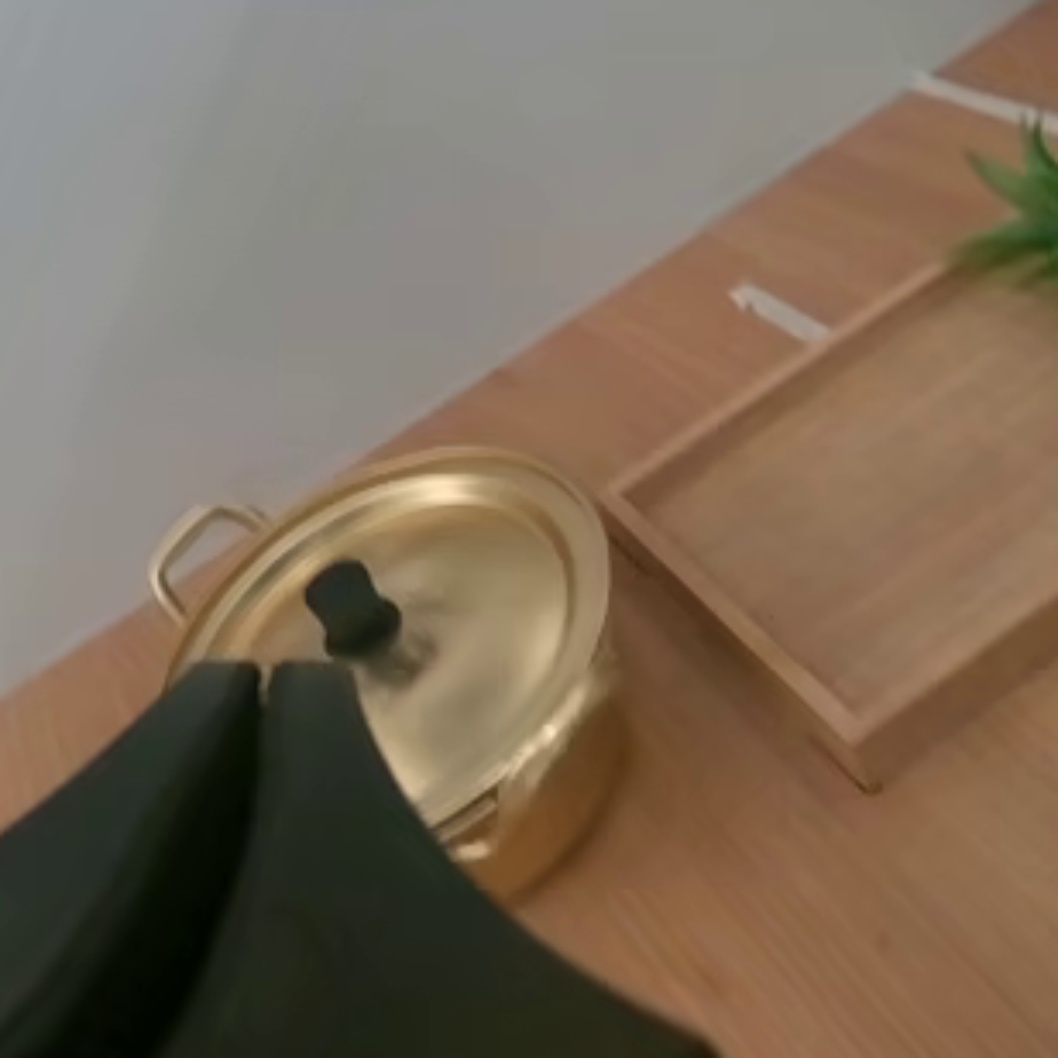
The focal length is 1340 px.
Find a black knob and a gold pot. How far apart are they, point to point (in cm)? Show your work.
Black knob: pixel (362, 620), depth ≈ 43.1 cm
Gold pot: pixel (444, 568), depth ≈ 45.8 cm
Gap in the image plane ≈ 3.0 cm
Depth gap = 45.8 − 43.1 = 2.7 cm
Distance = √(gap in the image plane² + depth gap²) = √(3.0² + 2.7²) = 4.0 cm
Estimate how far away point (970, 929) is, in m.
0.365
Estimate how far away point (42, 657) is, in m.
0.638
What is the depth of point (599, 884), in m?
0.425
